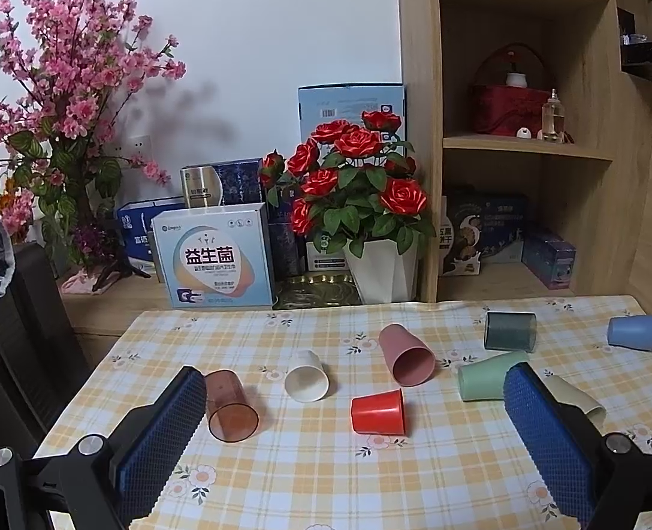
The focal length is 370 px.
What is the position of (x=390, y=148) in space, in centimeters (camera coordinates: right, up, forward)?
(12.5, 23.1, 69.9)

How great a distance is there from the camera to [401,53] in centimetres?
87.3

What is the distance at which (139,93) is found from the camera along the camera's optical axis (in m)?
0.966

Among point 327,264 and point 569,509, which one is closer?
point 569,509

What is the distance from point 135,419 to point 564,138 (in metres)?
0.986

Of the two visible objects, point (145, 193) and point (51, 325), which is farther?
point (145, 193)

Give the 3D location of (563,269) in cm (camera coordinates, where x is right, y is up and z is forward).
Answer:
(61.1, -1.3, 81.6)

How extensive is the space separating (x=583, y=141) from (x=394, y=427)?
784 millimetres

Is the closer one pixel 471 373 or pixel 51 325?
pixel 471 373

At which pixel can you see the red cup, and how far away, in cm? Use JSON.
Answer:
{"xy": [380, 412], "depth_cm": 44.4}

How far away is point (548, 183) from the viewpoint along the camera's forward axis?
2.987ft

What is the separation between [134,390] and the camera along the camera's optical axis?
0.562 meters

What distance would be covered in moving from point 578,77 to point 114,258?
4.682 feet

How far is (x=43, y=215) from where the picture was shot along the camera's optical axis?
1000 millimetres

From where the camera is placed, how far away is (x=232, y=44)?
0.899 m

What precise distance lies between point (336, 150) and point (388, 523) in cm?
57.4

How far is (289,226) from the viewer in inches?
37.31

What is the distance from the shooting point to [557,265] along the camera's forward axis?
2.670 ft
